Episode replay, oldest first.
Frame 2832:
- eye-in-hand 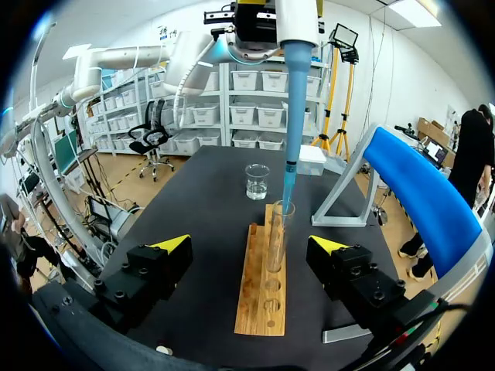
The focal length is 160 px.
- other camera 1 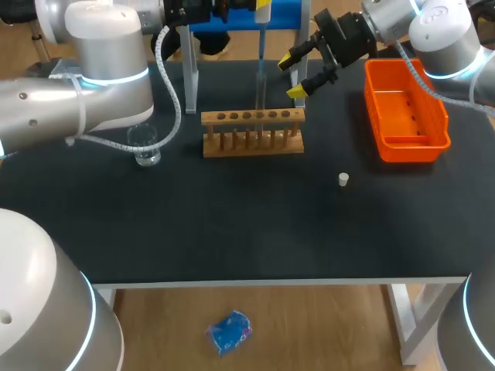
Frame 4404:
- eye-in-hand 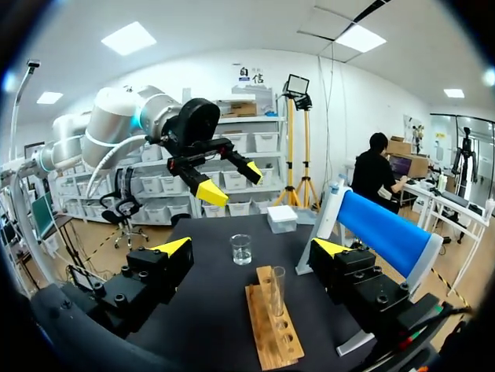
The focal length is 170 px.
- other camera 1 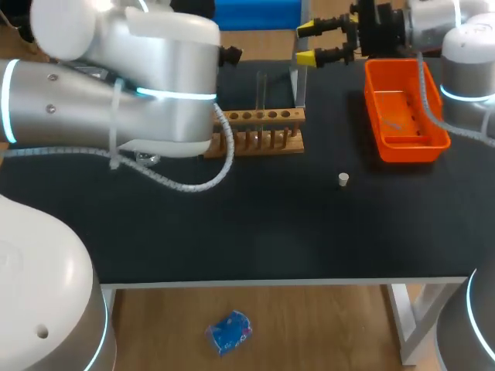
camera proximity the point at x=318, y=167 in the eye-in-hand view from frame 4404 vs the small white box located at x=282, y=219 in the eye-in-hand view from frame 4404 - the small white box located at x=282, y=219 in the eye-in-hand view from frame 4404
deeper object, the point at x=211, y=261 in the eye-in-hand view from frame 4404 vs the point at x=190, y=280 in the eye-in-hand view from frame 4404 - the point at x=211, y=261 in the eye-in-hand view from frame 4404
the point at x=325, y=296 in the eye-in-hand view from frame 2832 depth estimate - 8.9 inches
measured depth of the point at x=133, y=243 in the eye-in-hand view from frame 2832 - 12.1 inches
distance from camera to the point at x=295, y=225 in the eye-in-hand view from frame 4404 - 25.6 inches
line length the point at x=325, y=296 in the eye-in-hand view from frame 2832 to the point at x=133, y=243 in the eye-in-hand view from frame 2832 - 17.5 inches
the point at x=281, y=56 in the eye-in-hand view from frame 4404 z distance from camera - 78.7 inches
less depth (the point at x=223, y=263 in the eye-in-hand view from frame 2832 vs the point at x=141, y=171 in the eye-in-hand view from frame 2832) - the point at x=223, y=263 in the eye-in-hand view from frame 2832
